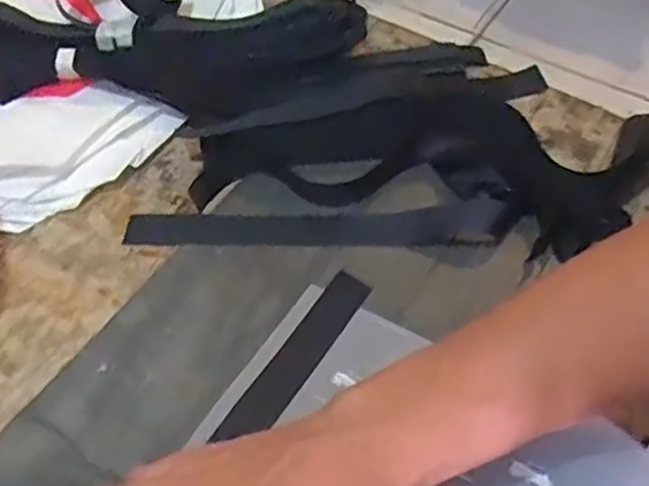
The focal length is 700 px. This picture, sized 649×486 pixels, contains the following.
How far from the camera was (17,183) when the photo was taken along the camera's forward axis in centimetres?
47.5

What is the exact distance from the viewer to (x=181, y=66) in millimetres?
538

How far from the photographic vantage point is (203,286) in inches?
17.83

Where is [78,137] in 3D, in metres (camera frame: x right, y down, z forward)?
(-0.180, -0.077, 0.503)

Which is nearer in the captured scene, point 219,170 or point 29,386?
point 29,386

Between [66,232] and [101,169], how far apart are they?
0.054 meters

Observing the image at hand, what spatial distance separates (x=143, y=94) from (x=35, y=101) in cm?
8.0

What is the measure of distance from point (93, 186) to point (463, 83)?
28.8cm

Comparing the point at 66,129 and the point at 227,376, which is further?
the point at 66,129

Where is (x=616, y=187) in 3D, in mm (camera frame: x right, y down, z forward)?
(193, -37, 469)

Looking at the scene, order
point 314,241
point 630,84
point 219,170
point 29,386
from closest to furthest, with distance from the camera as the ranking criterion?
point 29,386, point 314,241, point 219,170, point 630,84

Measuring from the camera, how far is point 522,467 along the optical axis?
363 millimetres

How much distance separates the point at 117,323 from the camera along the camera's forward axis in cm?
43.5

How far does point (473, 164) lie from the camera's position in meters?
0.487

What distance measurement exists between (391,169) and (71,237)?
9.07 inches

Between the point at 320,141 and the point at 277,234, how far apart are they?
0.272ft

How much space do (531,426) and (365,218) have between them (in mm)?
210

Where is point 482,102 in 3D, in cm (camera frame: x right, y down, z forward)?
(11.5, -10.2, 51.3)

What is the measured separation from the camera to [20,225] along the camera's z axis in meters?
0.478

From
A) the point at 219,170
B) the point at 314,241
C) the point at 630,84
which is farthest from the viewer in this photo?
the point at 630,84

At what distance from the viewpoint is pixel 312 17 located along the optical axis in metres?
0.546

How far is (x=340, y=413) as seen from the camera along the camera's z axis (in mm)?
315
